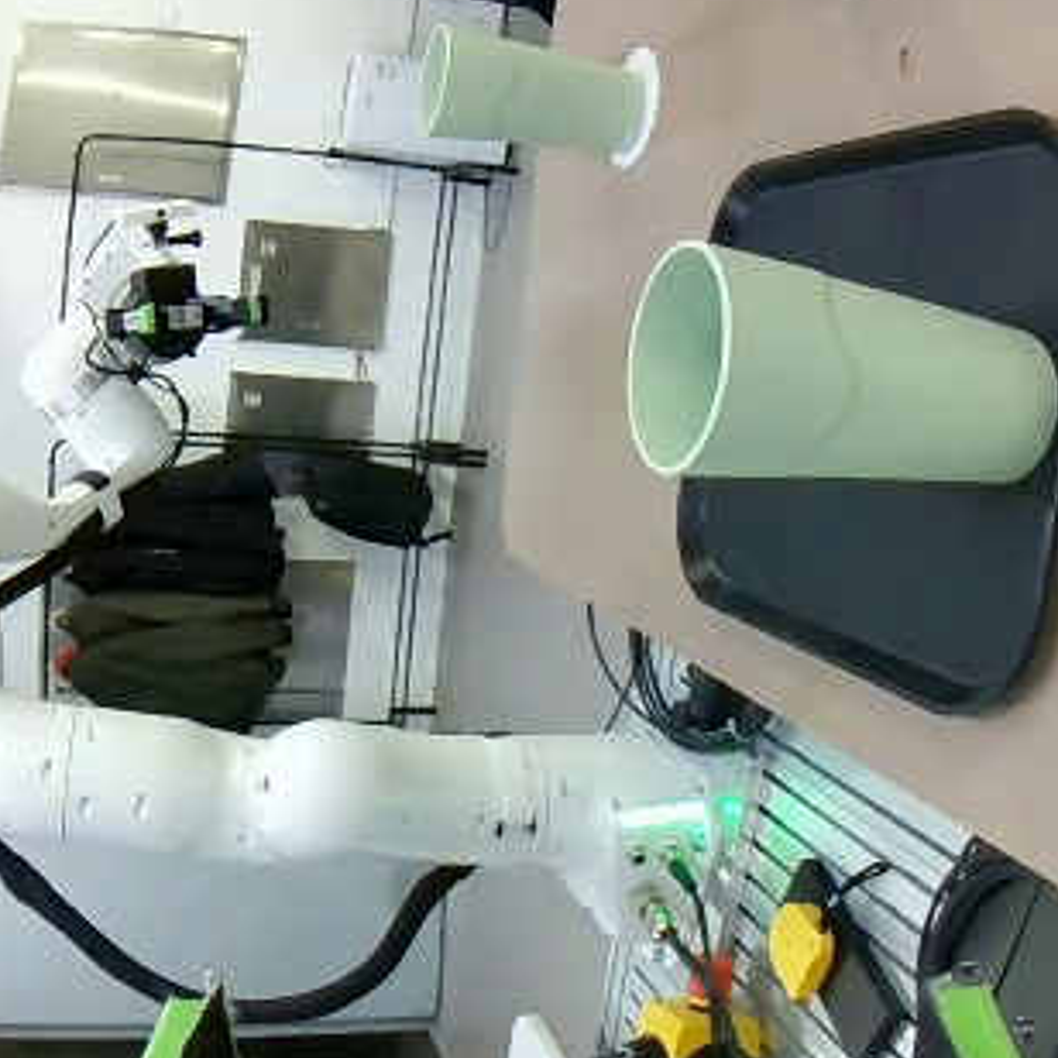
> is the cup over 5.8 cm wide
A) No
B) Yes
B
> How far is the cup from where the picture was taken?
A) 43 cm
B) 21 cm
C) 10 cm
D) 5 cm
A
